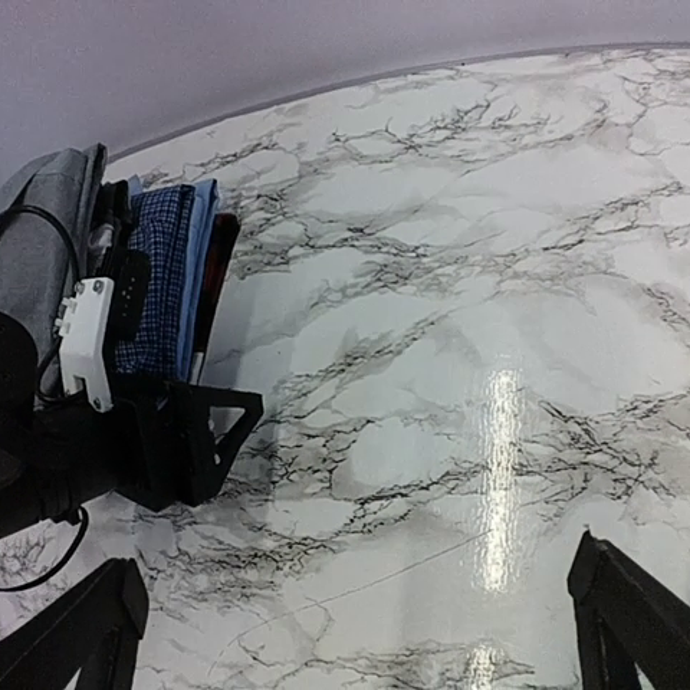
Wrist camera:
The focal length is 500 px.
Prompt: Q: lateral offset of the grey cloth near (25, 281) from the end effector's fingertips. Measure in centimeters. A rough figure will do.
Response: Left: 22 cm.

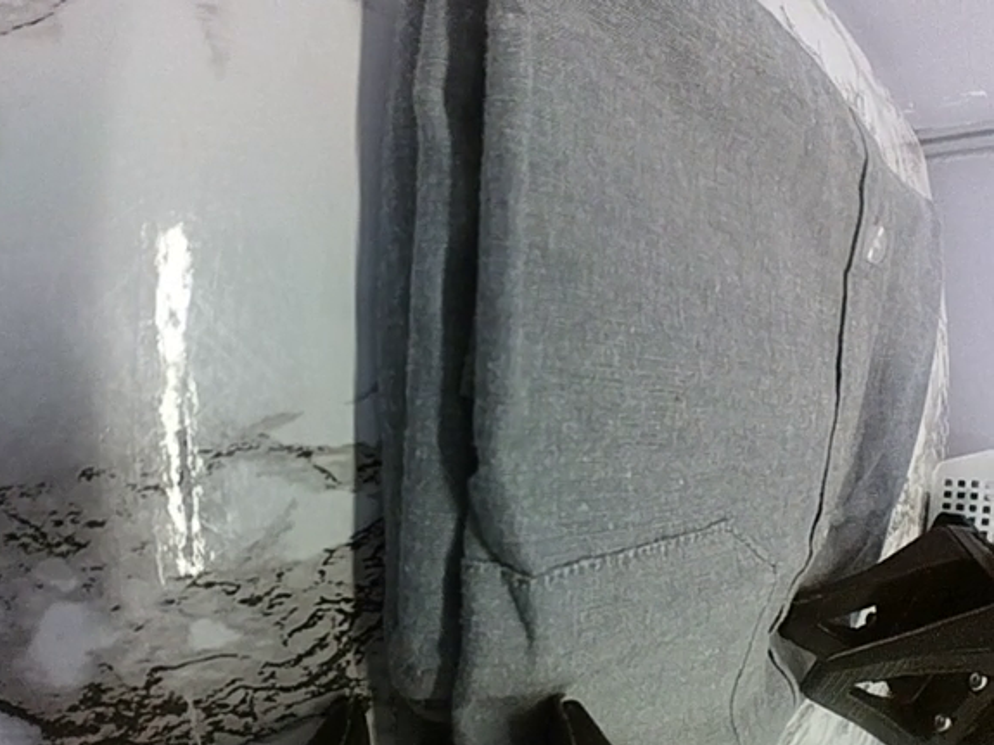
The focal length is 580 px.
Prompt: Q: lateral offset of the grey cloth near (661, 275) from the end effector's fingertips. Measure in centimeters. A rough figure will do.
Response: Right: 5 cm.

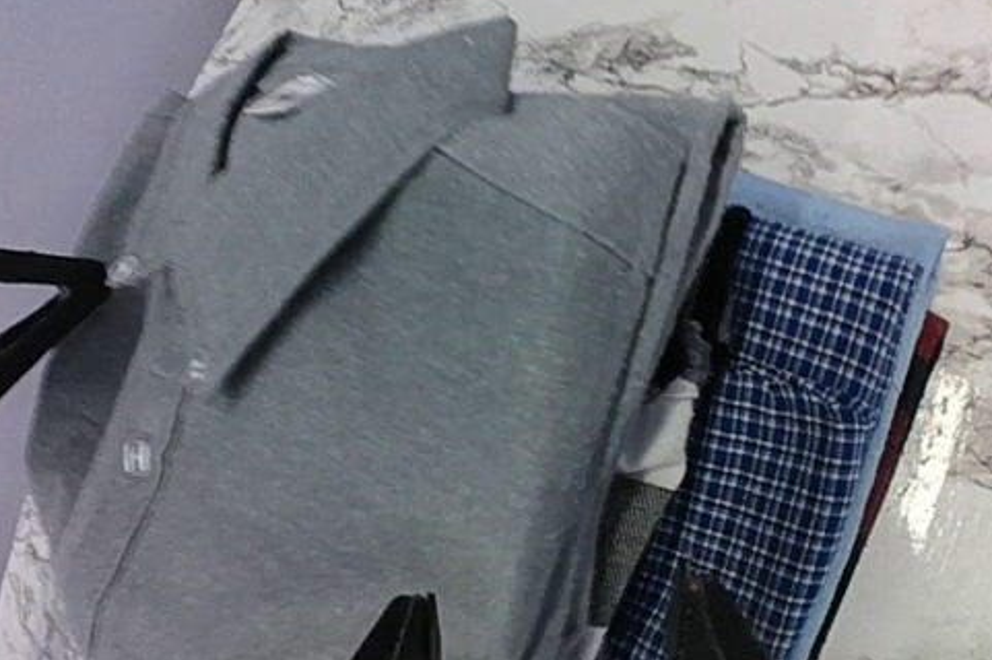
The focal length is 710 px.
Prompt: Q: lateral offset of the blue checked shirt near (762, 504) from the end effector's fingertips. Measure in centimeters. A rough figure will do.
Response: Right: 6 cm.

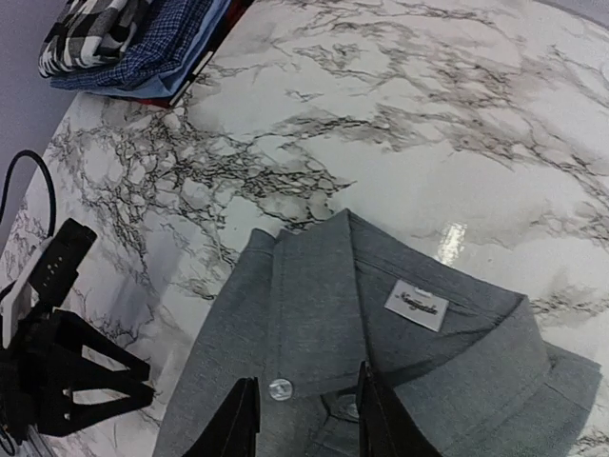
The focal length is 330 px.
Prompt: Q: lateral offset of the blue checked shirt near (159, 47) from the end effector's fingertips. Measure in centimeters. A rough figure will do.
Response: Left: 14 cm.

